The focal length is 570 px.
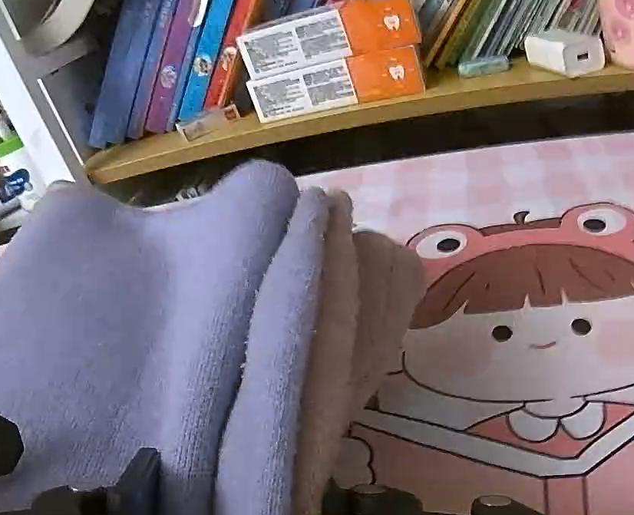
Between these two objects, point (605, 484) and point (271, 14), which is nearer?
point (605, 484)

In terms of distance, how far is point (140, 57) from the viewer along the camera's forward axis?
52.0 cm

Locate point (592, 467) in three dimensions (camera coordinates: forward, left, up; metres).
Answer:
(0.170, -0.097, -0.067)

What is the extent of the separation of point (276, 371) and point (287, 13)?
0.42 meters

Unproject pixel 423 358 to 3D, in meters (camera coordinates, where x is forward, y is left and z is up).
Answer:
(0.242, -0.046, -0.042)

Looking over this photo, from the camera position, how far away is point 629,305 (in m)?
0.23

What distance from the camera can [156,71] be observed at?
52.3 cm

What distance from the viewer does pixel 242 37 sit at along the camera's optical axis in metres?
0.43

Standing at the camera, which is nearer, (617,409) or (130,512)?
(130,512)

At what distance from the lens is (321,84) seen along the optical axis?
44.6 centimetres

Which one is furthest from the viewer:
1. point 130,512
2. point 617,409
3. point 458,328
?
point 458,328

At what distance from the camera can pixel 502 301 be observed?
259mm

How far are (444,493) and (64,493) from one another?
0.454 feet

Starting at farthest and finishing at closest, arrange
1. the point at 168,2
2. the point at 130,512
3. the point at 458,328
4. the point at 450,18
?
1. the point at 168,2
2. the point at 450,18
3. the point at 458,328
4. the point at 130,512

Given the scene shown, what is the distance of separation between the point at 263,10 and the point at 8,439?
1.420ft

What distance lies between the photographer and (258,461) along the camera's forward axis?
0.357 ft

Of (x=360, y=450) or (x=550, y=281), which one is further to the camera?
(x=550, y=281)

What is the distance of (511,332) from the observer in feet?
0.79

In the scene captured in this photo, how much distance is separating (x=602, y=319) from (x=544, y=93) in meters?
0.23

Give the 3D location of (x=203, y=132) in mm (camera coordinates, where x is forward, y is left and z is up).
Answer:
(505, 100, 114)

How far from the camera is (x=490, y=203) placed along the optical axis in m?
0.34

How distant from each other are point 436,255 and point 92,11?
401mm

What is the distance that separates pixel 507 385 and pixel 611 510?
2.75 inches
